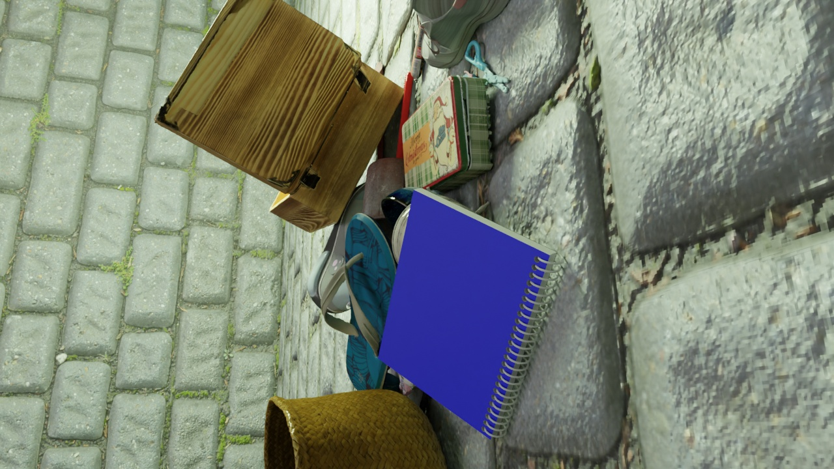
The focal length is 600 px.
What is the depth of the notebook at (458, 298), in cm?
60.7
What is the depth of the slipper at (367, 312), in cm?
81.6
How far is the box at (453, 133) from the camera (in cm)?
77.0
